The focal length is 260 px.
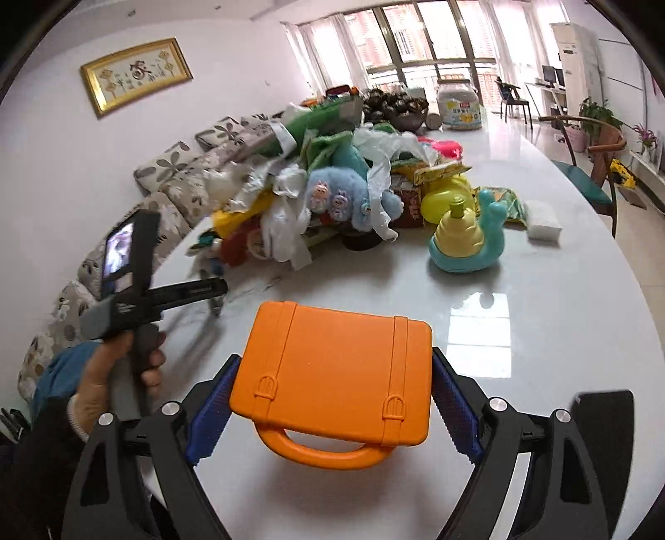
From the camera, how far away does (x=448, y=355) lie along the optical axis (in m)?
0.164

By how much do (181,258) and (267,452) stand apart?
1.458 ft

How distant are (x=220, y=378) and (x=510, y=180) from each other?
1.369 feet

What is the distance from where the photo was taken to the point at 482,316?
0.570 feet

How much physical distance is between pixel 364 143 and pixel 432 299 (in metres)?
0.173

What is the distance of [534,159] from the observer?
1.047 feet

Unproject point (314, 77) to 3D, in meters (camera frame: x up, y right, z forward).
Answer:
(3.446, -0.336, 3.102)

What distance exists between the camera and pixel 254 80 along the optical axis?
2.073m

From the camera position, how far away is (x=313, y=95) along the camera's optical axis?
10.452ft

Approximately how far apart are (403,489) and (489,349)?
0.110 m

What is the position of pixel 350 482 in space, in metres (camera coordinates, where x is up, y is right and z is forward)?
(-0.119, 0.010, 0.125)

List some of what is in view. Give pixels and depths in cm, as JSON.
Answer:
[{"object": "desk", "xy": [519, 312], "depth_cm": 16.2}, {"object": "orange toy case", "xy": [332, 374], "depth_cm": 9.2}]

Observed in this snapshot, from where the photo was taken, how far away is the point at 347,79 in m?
3.271

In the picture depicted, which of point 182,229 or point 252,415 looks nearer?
point 252,415

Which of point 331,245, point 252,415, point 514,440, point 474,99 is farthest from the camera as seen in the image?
point 474,99

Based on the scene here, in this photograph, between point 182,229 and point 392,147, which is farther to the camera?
point 182,229

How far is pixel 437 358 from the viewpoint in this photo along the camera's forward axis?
100 mm

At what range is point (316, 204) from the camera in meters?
0.231
